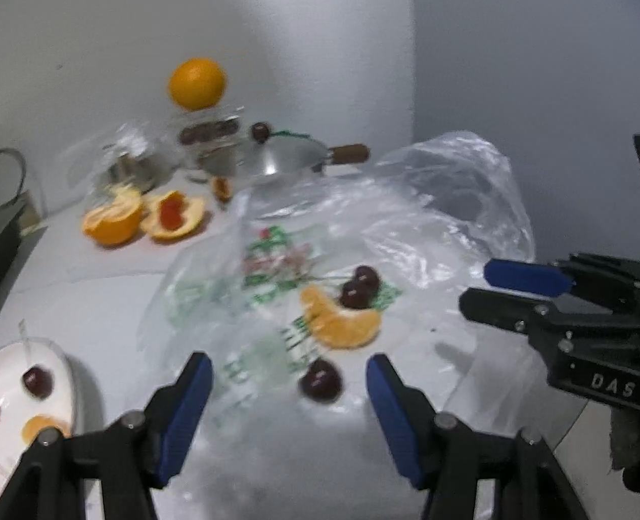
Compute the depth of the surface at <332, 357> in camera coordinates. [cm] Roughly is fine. 22 cm.
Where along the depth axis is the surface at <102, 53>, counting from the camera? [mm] 381 mm.
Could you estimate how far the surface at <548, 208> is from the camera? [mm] 357 mm.
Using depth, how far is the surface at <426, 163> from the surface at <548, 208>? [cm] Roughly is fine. 26 cm.
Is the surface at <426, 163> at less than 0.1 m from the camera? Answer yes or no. No.
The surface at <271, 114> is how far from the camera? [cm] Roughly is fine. 63 cm.
